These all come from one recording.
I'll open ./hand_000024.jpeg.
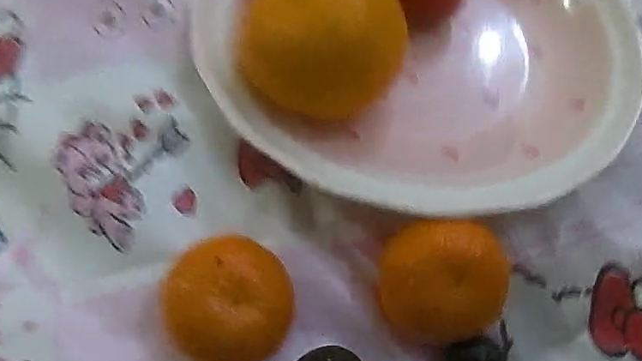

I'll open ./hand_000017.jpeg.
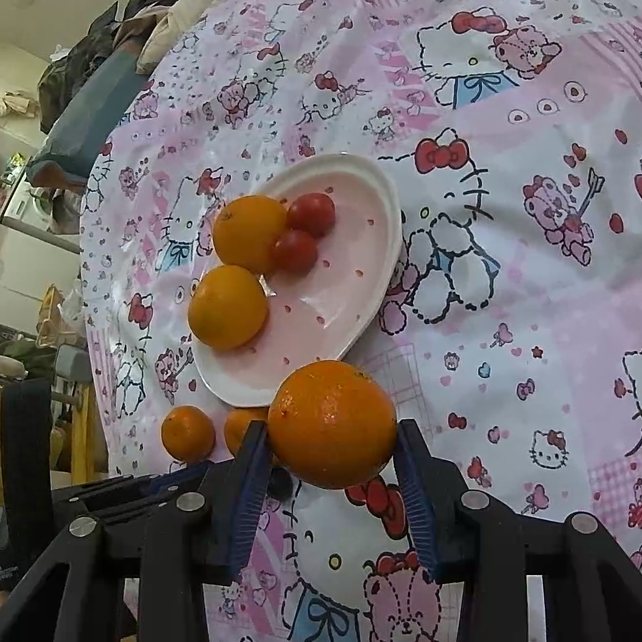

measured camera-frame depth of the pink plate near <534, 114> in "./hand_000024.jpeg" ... 8 in
